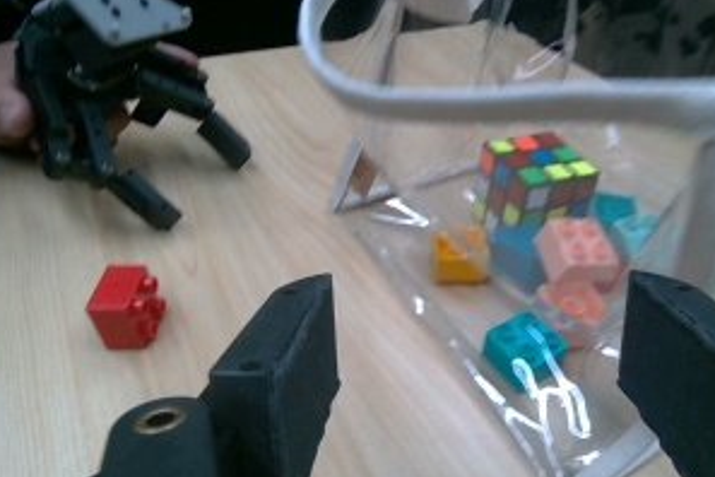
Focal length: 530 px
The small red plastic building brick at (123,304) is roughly 1.5 inches across.
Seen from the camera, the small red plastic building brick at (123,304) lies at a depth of 9.9 inches.
